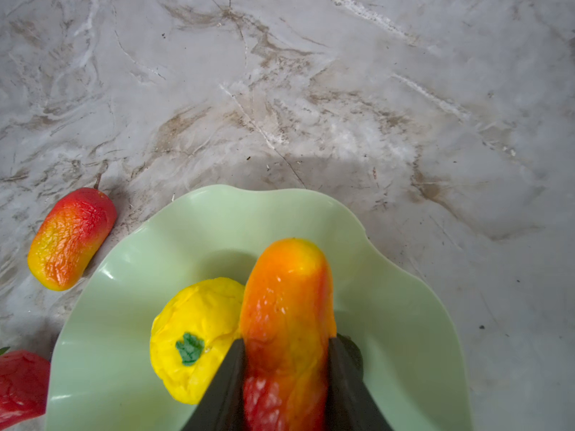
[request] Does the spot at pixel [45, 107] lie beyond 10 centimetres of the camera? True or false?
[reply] True.
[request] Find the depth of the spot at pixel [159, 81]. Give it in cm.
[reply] 24.8 centimetres from the camera.
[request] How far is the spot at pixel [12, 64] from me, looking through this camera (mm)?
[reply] Roughly 293 millimetres from the viewpoint.
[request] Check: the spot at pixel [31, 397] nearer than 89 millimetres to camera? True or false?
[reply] False.
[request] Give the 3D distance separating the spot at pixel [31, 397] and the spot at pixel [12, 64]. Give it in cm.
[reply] Looks like 35.4 centimetres.
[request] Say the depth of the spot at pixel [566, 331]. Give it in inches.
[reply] About 6.0 inches from the camera.
